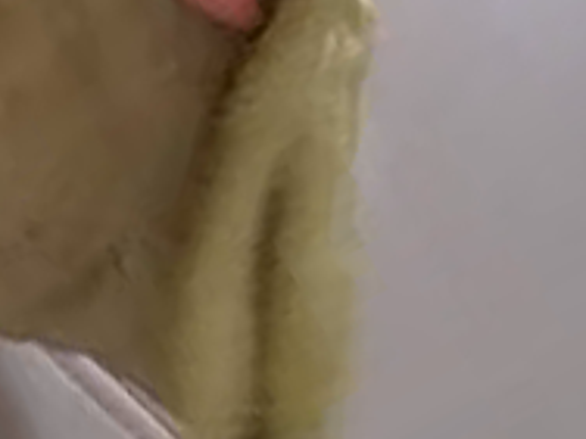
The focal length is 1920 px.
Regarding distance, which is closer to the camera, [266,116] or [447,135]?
[266,116]

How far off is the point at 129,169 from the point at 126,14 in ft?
0.120

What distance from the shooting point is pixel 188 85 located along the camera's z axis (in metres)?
0.410

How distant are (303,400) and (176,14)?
3.35 inches

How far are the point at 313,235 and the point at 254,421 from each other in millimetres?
41

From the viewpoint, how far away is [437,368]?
56.2 centimetres

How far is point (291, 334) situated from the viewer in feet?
1.330

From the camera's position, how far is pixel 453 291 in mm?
572

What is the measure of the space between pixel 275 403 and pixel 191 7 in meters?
0.085

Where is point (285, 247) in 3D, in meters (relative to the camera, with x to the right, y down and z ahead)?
(-0.002, 0.006, 0.406)

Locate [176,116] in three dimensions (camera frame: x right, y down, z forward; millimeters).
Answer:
(-25, -22, 413)

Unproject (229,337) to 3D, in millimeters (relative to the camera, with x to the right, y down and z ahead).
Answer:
(-13, 25, 405)

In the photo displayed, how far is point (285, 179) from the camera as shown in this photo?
0.403 m

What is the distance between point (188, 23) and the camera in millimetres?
403

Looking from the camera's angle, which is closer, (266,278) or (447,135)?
(266,278)

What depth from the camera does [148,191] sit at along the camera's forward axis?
0.422 meters

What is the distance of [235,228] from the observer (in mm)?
405

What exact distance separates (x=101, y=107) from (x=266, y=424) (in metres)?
0.076

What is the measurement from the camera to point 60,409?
1.745ft

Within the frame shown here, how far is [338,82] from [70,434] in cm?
16.9
